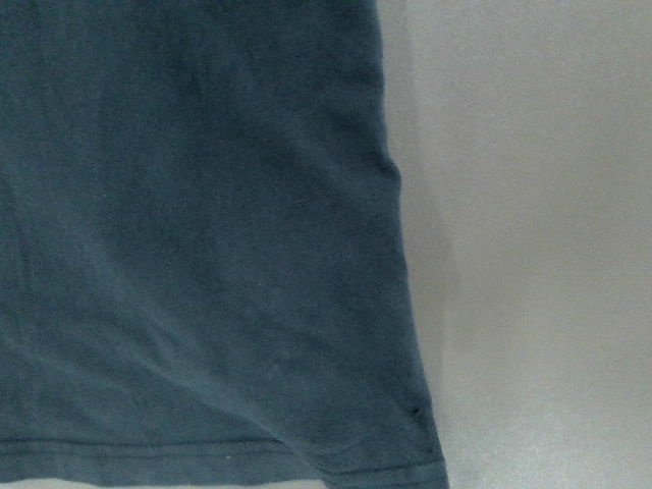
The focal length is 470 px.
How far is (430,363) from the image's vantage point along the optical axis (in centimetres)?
18.4

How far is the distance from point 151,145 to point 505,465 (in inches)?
7.37

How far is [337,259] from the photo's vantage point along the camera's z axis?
0.568ft

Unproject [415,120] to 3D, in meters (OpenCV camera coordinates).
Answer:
(0.031, -0.044, 0.168)

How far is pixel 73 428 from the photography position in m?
0.205

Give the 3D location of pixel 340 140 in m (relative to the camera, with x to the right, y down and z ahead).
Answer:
(0.005, -0.037, 0.167)

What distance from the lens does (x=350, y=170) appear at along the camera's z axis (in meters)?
0.167

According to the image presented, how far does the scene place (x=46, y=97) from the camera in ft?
0.595

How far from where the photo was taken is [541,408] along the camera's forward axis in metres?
0.181

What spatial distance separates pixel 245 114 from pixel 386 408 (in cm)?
12.1

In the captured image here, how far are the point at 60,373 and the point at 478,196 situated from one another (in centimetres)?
18.4

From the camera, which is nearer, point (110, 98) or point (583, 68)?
point (583, 68)

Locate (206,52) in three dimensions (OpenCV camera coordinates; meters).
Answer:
(-0.043, -0.068, 0.169)

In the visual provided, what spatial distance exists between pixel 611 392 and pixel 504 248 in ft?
0.225

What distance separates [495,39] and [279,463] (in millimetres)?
182

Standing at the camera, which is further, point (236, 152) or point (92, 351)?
point (92, 351)

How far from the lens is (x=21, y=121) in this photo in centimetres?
18.3

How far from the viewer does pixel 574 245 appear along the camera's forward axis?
0.168 metres

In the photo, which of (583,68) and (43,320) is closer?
(583,68)

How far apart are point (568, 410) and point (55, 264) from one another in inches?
8.28

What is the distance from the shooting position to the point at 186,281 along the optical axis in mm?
179
